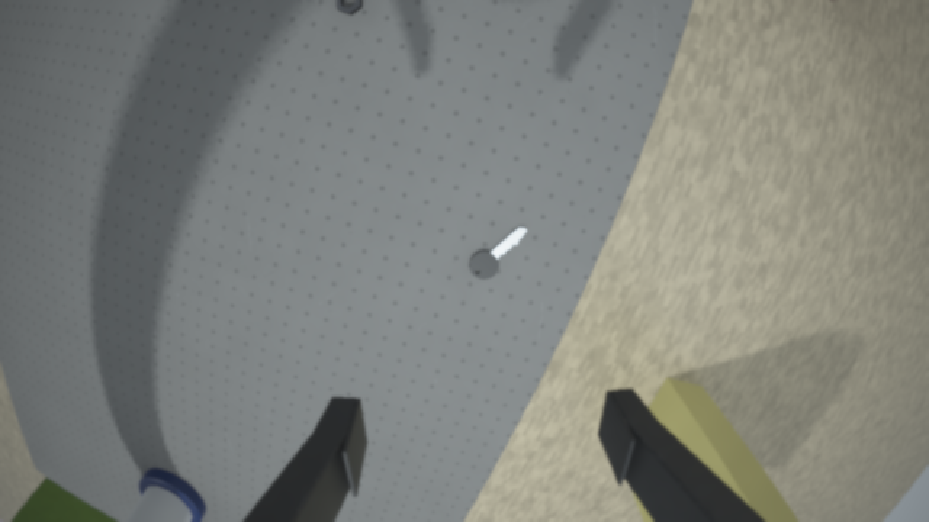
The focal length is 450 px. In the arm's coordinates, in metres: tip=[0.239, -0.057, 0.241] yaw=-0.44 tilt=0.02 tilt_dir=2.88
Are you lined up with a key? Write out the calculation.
Key: pixel (491, 257)
Spot straight below the gripper: (468, 235)
Error right in the picture ≈ 0.016 m
Error up in the picture ≈ -0.016 m
Picture right, in the arm's axes = (cos(yaw), sin(yaw)) = (cos(-0.44), sin(-0.44)) = (0.905, -0.426)
Picture up, in the arm's axes = (-sin(yaw), cos(yaw)) = (0.426, 0.905)
Move = error right · picture right + error up · picture up = 0.016 · (0.905, -0.426) + (-0.016) · (0.426, 0.905) = (0.008, -0.021) m
New position = tip + move = (0.239, -0.057) + (0.008, -0.021) = (0.247, -0.078) m
Length of the move = √(0.008² + (-0.021)²) = 0.022 m
Lined up (within 0.02 m)? 0.022 ≥ 0.02, so no
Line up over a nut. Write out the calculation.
Nut: pixel (350, 9)
Spot straight below the gripper: (468, 235)
Error right in the picture ≈ -0.076 m
Error up in the picture ≈ 0.157 m
Picture right, in the arm's axes = (cos(yaw), sin(yaw)) = (cos(-0.44), sin(-0.44)) = (0.905, -0.426)
Picture up, in the arm's axes = (-sin(yaw), cos(yaw)) = (0.426, 0.905)
Move = error right · picture right + error up · picture up = -0.076 · (0.905, -0.426) + 0.157 · (0.426, 0.905) = (-0.002, 0.174) m
New position = tip + move = (0.239, -0.057) + (-0.002, 0.174) = (0.237, 0.117) m
Length of the move = √((-0.002)² + 0.174²) = 0.174 m
Lined up before the move (within 0.02 m)? 0.174 ≥ 0.02, so no
